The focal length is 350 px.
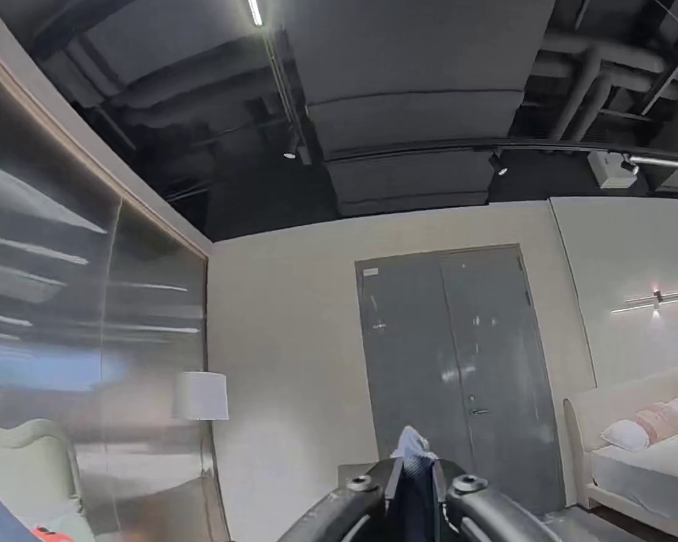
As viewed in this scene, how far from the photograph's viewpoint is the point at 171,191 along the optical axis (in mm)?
3704

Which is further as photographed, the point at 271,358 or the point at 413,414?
the point at 271,358

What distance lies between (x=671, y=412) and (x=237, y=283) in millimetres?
3732

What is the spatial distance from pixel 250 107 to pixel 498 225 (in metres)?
2.51

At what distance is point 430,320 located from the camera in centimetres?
267.4

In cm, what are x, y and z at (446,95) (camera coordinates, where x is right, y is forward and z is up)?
(58.5, 187.9, 108.6)

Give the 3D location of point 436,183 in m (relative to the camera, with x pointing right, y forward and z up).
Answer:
(0.765, 2.721, 0.735)

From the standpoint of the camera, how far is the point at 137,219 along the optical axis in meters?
2.27

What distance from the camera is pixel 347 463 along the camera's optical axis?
2.37 metres

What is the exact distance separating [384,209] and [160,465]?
264.9 centimetres

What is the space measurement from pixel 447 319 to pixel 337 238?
3.898ft

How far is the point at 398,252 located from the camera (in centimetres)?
293.2

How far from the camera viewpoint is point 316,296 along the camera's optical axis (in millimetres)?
2914

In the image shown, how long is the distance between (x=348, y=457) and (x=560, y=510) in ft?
5.94

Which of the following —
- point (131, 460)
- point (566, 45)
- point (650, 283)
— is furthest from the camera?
point (650, 283)

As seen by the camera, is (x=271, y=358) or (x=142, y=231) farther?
(x=271, y=358)

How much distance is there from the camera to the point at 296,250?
3.11m

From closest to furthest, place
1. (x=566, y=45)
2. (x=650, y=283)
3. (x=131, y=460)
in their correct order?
(x=131, y=460) < (x=566, y=45) < (x=650, y=283)

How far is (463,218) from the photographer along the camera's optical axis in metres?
2.95

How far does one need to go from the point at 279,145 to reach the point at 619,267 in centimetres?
356.2

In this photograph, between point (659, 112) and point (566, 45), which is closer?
point (566, 45)

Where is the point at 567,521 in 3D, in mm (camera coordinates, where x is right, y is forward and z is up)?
(1592, 1662, -1830)

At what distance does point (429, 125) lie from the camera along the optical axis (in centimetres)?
213.0
